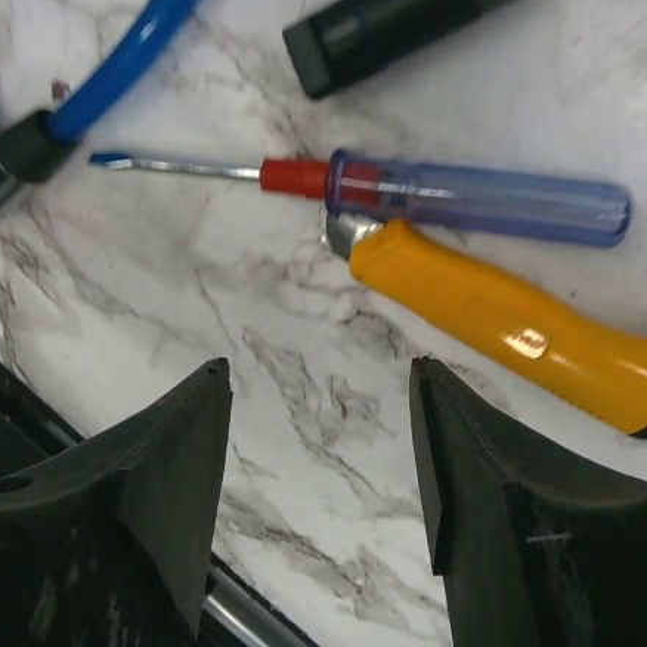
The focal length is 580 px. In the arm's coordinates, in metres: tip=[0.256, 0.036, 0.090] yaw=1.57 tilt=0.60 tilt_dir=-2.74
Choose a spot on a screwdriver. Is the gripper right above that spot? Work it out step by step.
Screwdriver: pixel (460, 197)
Spot straight below the gripper: (375, 296)
Gap right in the image ≈ 0.028 m
Gap up in the image ≈ 0.037 m
Image right, in the arm's axes = (cos(yaw), sin(yaw)) = (cos(1.57), sin(1.57)) = (0.001, 1.000)
Image up, in the arm's axes = (-sin(yaw), cos(yaw)) = (-1.000, 0.001)
Move = gap right * image right + gap up * image up = 0.028 * (0.001, 1.000) + 0.037 * (-1.000, 0.001) = (-0.037, 0.028) m
New position = tip + move = (0.256, 0.036) + (-0.037, 0.028) = (0.219, 0.064) m
Distance to move = sqrt((-0.037)^2 + 0.028^2) = 0.046 m
Lined up (within 0.02 m)? 0.046 >= 0.02, so no
